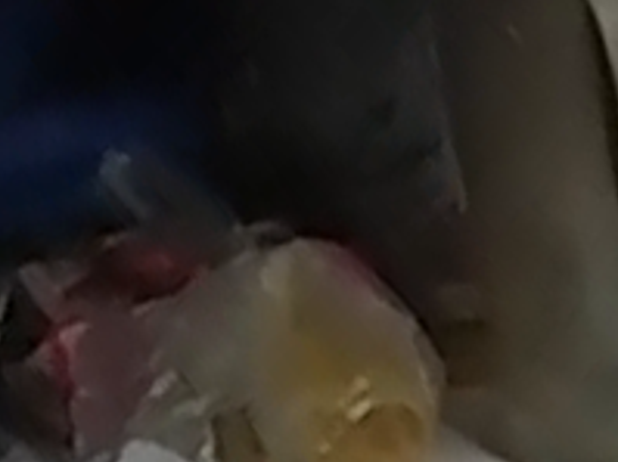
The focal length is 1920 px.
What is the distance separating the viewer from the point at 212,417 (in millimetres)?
542

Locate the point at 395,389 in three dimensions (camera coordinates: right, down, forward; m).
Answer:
(0.026, 0.047, 0.568)

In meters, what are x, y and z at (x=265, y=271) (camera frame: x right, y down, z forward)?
(-0.012, 0.012, 0.565)

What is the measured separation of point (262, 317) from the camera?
557 mm

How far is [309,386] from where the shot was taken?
0.55 metres

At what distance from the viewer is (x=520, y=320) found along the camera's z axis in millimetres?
602

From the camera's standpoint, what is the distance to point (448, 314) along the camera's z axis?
2.020ft

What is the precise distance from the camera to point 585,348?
59.5cm

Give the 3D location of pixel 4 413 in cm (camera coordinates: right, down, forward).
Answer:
(-9.6, 5.8, 63.5)

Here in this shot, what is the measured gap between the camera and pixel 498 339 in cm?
60.9

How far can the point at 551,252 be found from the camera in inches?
22.56

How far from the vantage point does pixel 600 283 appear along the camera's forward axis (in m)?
0.56
